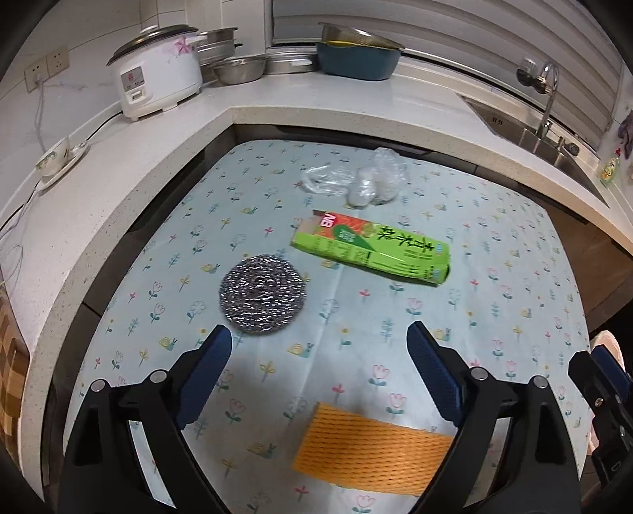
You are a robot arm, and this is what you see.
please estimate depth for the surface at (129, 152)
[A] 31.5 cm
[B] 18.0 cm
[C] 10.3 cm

[A] 31.5 cm

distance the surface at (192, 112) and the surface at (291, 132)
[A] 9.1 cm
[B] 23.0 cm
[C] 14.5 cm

[B] 23.0 cm

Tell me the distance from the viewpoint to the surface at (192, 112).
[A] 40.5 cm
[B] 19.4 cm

[A] 40.5 cm

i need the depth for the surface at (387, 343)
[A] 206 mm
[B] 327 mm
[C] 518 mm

[A] 206 mm

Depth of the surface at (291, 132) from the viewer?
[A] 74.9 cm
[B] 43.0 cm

[B] 43.0 cm

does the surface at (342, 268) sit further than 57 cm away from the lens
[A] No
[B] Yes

[A] No

